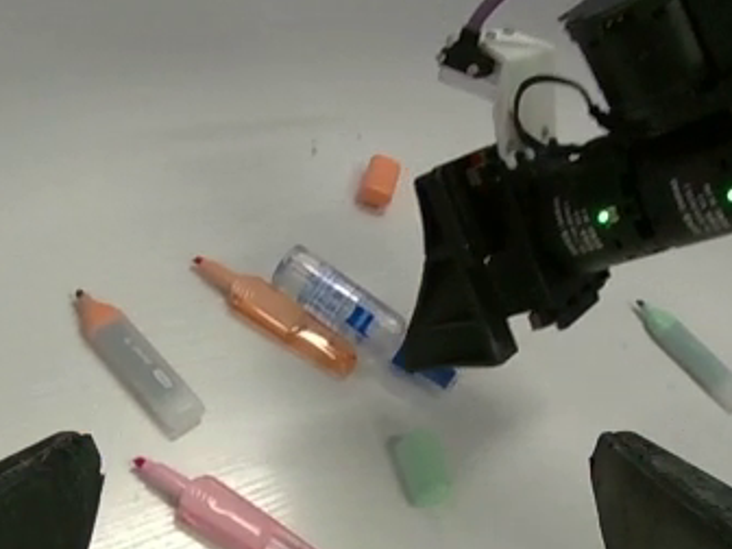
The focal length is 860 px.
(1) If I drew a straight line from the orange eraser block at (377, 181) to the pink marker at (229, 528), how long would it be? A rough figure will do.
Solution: 286 millimeters
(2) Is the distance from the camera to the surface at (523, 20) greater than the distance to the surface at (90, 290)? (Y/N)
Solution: Y
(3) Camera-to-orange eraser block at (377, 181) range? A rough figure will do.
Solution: 616 millimeters
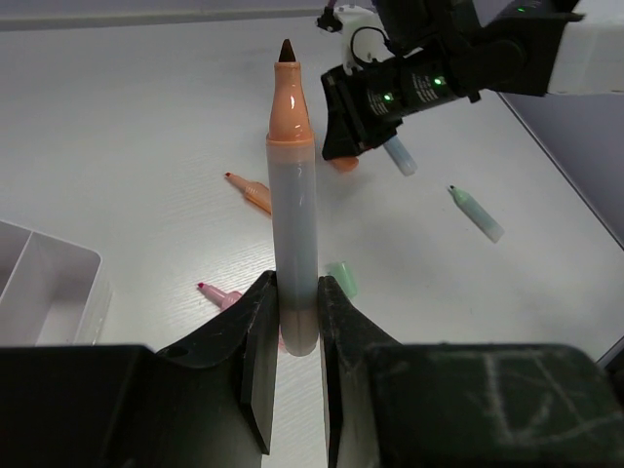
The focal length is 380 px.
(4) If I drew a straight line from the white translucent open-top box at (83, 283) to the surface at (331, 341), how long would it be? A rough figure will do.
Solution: 343 millimeters
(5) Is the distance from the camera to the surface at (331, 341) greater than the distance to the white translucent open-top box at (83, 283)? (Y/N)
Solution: N
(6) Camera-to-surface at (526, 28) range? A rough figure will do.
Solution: 283 millimeters
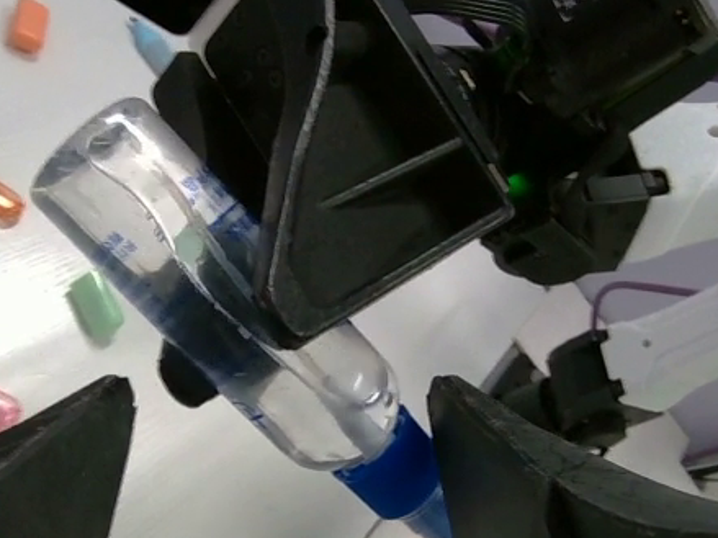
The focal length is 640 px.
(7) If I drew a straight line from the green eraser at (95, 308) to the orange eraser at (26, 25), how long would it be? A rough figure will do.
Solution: 228 millimeters
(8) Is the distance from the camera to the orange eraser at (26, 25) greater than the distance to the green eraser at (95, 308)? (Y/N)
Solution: Y
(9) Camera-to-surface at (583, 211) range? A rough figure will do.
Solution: 284 millimeters
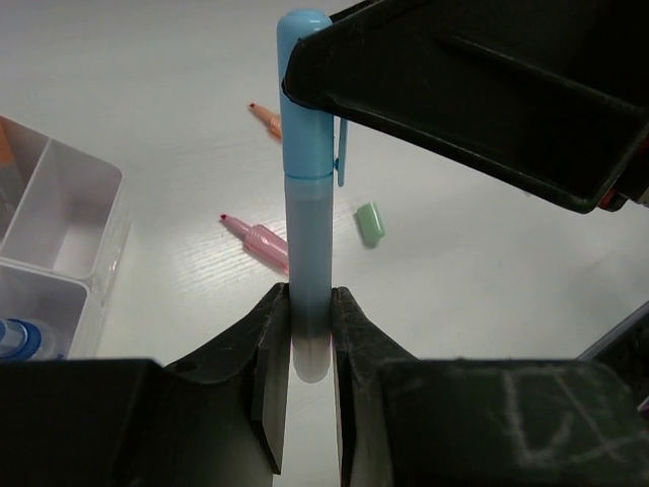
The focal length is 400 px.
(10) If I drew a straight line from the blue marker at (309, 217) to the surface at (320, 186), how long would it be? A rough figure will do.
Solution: 10 millimeters
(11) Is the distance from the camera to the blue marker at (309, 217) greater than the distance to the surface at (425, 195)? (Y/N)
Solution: N
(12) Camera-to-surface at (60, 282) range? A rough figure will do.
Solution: 257 millimeters
